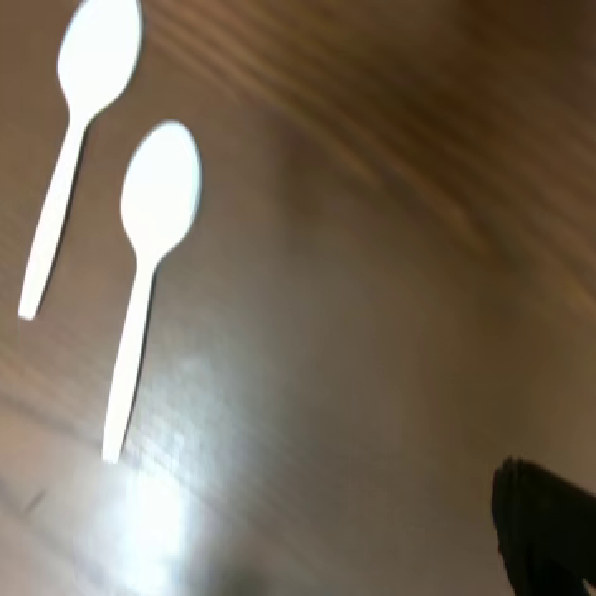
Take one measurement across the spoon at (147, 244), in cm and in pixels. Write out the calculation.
True size ≈ 15.1 cm
Opposite edges: (106, 413), (178, 124)
Size in the image = √((178 - 106)² + (413 - 124)²) = 298 px
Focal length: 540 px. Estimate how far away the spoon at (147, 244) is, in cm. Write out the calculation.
Distance = focal length × true size / size in the image = 540 × 15.1 / 298 = 27.4 cm
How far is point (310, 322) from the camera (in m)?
0.265
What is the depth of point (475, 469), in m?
0.263
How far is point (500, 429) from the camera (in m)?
0.260
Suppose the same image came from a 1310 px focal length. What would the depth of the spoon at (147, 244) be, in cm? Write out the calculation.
Distance = focal length × true size / size in the image = 1310 × 15.1 / 298 = 66.4 cm
